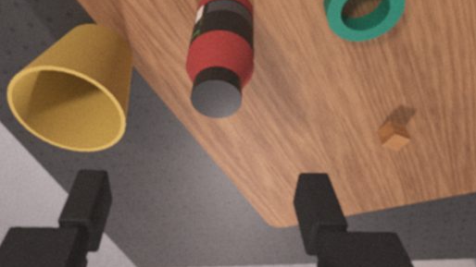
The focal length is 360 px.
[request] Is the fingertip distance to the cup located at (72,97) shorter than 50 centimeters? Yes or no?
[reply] yes
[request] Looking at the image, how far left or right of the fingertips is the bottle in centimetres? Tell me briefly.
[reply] 1.0 centimeters to the right, more or less.
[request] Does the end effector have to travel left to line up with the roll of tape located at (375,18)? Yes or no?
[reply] no
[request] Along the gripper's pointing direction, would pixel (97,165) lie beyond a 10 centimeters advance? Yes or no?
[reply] yes
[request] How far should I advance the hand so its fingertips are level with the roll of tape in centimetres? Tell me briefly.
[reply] Something like 16.6 centimeters.
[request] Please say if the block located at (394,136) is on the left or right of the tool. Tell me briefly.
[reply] The answer is right.
